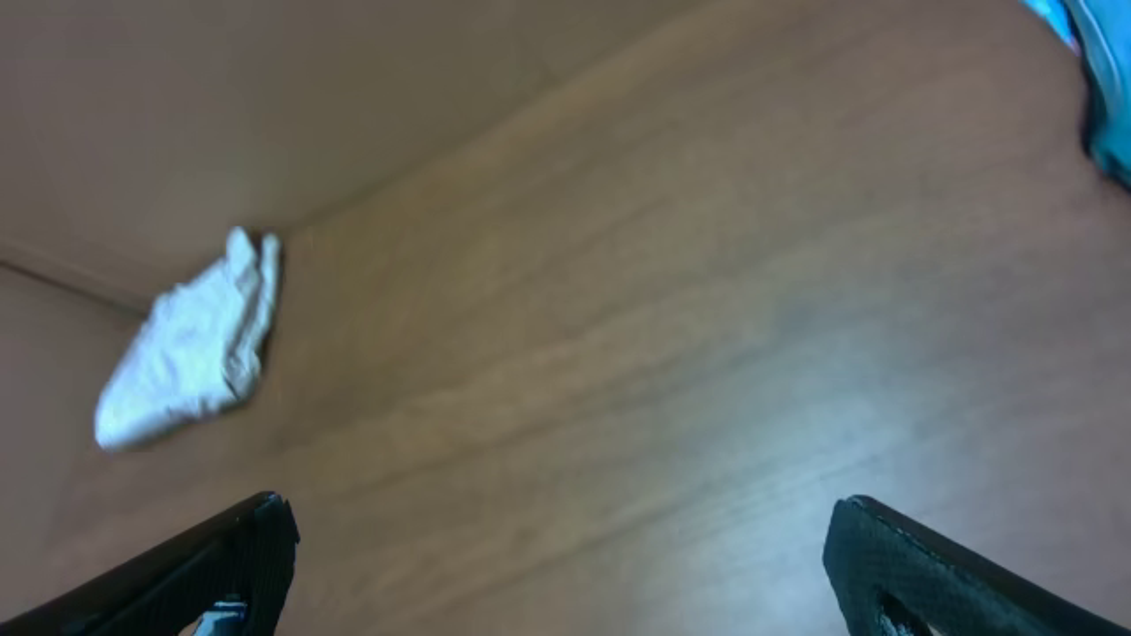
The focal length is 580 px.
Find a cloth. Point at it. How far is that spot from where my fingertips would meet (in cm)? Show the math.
Where the fingertips would meet: pixel (559, 526), depth ~ 9.5 cm
Cloth: pixel (186, 373), depth ~ 77.3 cm
Ahead = object depth - fingertip depth = 77.3 - 9.5 = 67.8 cm
Right of the fingertips ~ -50.8 cm
Down from the fingertips ~ 4.4 cm
Total distance = sqrt(ahead**2 + right**2 + down**2) = sqrt(67.8**2 + (-50.8)**2 + 4.4**2) = 84.8 cm
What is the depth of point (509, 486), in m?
0.51
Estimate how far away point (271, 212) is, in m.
0.86
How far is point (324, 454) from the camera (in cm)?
64.0
